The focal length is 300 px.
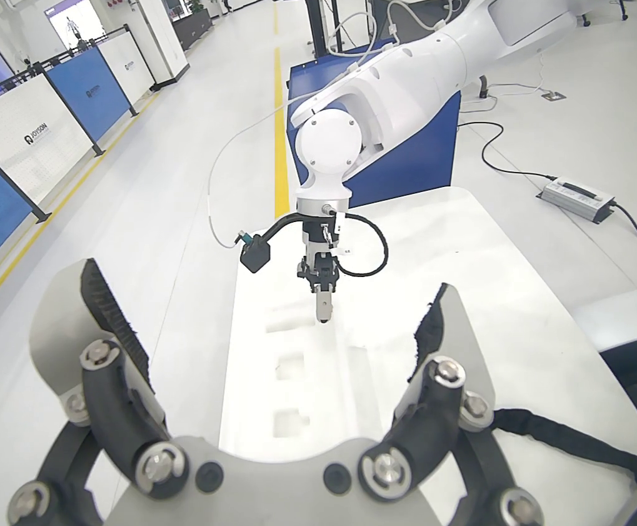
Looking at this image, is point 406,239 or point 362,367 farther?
point 406,239

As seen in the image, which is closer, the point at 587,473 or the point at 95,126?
the point at 587,473

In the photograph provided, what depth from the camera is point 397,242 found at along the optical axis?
28.11 inches

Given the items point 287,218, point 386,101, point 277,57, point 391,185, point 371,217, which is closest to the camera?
point 386,101

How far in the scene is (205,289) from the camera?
5.094 feet

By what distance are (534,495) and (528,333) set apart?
9.28 inches

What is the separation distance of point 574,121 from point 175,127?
3811 mm

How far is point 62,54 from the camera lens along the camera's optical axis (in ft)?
10.628

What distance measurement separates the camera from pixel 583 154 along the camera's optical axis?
1.758m

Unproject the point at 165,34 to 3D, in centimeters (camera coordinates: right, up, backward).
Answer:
(-272.1, 413.1, -494.1)

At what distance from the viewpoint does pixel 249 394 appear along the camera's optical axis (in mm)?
481

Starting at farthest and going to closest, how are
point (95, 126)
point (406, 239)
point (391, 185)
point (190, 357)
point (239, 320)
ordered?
point (95, 126) → point (190, 357) → point (391, 185) → point (406, 239) → point (239, 320)

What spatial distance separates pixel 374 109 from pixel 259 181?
197.0 cm

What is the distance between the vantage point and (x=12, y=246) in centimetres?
233.0

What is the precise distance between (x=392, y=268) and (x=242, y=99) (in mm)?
3786

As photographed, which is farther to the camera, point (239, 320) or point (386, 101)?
point (239, 320)

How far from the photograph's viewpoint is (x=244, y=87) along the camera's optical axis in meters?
3.963

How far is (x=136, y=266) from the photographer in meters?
1.807

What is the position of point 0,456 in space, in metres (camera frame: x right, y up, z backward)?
(-1.426, -0.883, -1.056)

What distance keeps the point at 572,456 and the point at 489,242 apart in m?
0.398

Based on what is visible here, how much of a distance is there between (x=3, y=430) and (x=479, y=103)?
3597 mm

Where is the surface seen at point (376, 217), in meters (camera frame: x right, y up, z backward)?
(0.145, 0.114, -0.784)

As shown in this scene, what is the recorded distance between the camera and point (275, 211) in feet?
6.293
